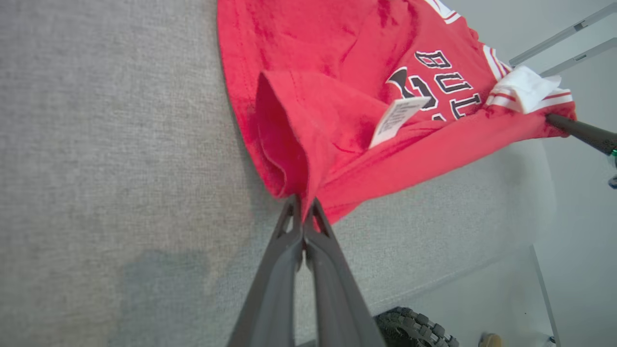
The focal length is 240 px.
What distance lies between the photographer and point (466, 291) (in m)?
0.756

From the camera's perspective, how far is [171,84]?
133 mm

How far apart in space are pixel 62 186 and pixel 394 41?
0.275 metres

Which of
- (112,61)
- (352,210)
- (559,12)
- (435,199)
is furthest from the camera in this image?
(559,12)

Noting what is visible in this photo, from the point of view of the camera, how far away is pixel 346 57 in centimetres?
19.7

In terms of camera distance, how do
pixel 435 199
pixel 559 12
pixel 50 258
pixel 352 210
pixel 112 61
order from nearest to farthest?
pixel 50 258, pixel 112 61, pixel 352 210, pixel 435 199, pixel 559 12

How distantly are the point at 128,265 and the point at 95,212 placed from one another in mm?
30

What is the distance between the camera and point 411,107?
0.182 m

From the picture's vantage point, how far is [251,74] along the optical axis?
0.507 feet

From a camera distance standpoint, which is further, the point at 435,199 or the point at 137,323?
the point at 435,199

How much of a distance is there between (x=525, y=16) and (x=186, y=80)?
1.278 m

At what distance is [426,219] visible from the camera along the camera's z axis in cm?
24.0

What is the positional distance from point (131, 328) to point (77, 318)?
23mm

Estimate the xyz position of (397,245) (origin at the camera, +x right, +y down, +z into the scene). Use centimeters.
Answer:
(8.1, 5.5, 21.0)

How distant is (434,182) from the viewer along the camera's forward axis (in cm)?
25.8

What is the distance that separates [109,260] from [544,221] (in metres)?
0.640

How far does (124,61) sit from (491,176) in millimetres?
435

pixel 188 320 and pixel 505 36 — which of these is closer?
pixel 188 320

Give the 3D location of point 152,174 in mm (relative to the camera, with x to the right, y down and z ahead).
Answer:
(-82, -6, 121)

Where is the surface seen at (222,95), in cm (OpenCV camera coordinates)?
(-5.4, -5.7, 14.7)

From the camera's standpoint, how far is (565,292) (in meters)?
1.016

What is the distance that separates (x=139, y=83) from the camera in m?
0.124
